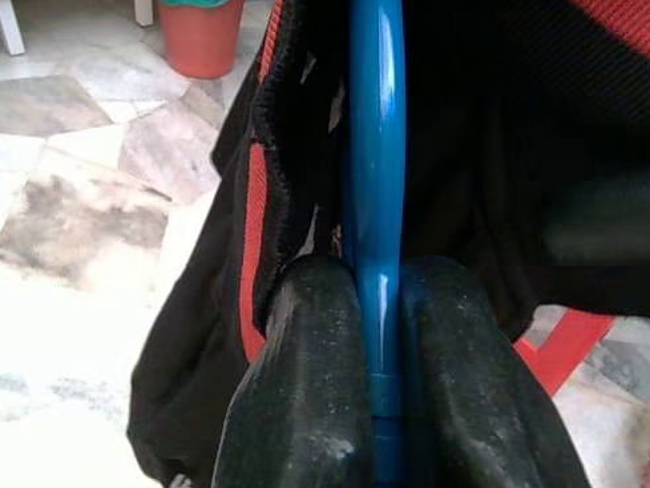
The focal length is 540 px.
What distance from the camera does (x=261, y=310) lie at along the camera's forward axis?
9.5cm

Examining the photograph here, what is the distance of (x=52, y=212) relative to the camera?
106.6cm

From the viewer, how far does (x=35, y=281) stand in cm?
95.5

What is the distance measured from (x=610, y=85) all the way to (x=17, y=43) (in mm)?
1597

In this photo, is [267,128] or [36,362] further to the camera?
[36,362]

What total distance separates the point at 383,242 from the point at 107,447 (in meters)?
0.845

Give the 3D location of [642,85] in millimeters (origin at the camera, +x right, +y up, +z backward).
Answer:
(56, 28, -91)

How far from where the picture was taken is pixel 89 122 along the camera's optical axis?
4.154ft

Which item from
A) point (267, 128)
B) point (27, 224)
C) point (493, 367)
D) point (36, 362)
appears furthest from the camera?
point (27, 224)

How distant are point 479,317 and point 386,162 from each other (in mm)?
26

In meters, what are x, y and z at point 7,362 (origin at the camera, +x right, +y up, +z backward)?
(-0.504, -0.188, -0.852)

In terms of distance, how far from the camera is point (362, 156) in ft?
0.264

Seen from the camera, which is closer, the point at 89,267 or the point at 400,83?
the point at 400,83

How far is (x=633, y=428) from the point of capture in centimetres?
102.1

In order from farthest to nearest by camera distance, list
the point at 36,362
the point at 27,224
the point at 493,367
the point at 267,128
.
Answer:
the point at 27,224
the point at 36,362
the point at 267,128
the point at 493,367

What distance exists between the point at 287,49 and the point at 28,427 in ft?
2.913

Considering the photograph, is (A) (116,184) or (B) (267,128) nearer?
(B) (267,128)

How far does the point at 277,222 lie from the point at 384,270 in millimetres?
20

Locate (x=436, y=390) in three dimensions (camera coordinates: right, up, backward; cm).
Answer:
(1.3, -1.7, -6.2)

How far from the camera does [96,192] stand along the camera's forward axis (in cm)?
112.1

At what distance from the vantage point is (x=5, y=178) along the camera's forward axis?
110.3 centimetres

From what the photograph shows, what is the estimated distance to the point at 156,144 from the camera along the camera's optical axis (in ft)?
4.128
